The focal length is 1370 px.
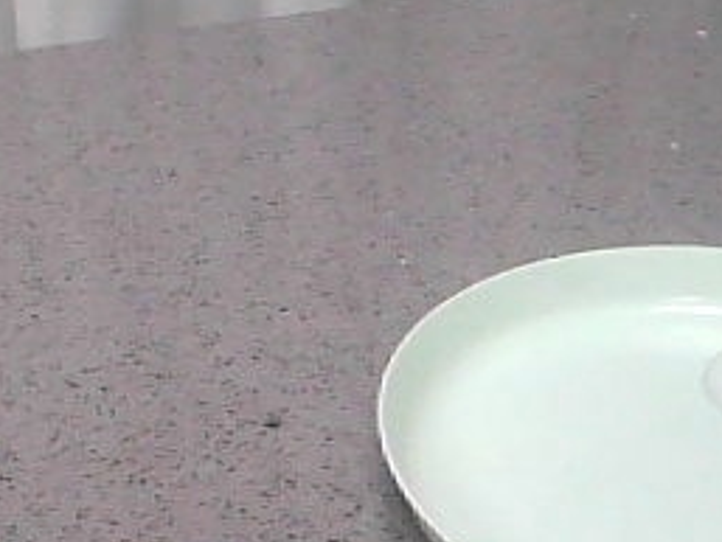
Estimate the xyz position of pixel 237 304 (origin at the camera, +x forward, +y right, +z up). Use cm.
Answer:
(47.3, -4.2, -1.1)

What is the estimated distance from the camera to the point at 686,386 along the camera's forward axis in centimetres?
42.9

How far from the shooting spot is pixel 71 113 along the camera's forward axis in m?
0.61

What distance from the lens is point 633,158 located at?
0.57m

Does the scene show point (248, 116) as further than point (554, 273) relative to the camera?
Yes

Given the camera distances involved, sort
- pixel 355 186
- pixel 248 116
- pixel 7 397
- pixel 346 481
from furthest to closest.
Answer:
1. pixel 248 116
2. pixel 355 186
3. pixel 7 397
4. pixel 346 481

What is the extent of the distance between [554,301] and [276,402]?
97 mm

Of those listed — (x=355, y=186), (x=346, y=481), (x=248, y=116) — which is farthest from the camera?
(x=248, y=116)

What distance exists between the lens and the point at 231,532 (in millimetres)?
371

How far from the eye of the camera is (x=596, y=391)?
16.75 inches

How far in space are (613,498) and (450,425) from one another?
50 mm

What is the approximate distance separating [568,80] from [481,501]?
0.30 m

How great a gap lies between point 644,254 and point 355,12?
29.7 cm

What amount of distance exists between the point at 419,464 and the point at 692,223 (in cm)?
18.3

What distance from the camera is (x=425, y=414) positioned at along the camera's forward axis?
0.41 meters

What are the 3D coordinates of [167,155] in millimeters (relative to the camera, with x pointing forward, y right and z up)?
(575, -81, 49)

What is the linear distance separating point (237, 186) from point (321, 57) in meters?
0.14

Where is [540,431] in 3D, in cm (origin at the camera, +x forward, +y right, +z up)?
(40.9, 5.1, -4.6)

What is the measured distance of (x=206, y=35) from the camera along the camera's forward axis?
692 mm

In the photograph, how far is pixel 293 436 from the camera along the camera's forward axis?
40.8 centimetres

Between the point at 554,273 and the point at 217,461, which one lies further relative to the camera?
the point at 554,273

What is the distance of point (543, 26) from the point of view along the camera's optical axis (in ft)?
2.28
